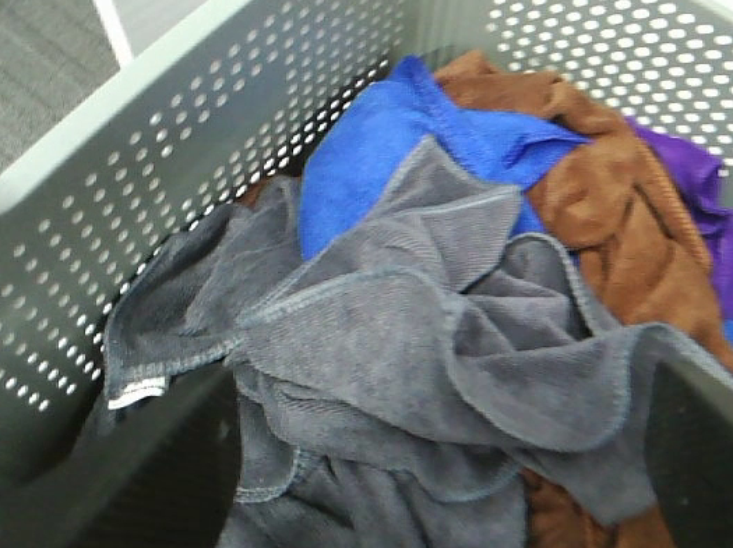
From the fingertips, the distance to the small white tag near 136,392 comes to 19.2 cm.
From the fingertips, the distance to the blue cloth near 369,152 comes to 21.9 cm.
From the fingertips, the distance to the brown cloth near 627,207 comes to 24.9 cm.
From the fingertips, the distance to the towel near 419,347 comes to 12.6 cm.
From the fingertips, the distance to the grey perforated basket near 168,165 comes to 18.6 cm.
